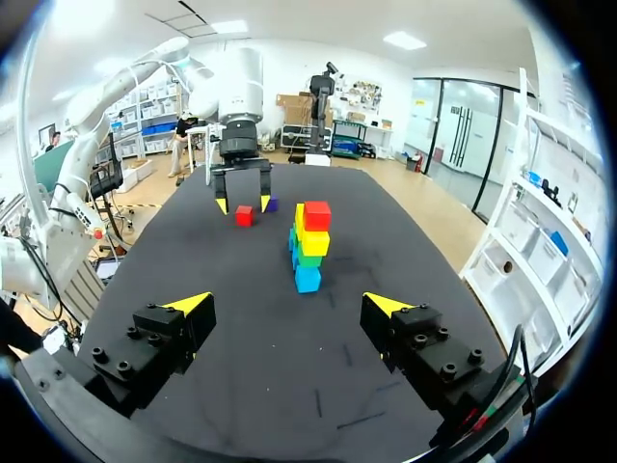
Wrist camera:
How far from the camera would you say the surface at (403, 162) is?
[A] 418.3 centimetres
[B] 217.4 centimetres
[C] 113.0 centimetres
[A]
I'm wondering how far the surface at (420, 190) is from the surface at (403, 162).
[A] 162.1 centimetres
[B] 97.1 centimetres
[A]
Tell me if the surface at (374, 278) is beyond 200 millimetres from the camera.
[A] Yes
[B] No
[A]
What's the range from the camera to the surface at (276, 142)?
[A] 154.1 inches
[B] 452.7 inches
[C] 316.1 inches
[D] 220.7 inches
[A]
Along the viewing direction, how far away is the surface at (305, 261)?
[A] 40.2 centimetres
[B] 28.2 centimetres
[B]
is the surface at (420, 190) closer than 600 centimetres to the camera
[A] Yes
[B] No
[A]
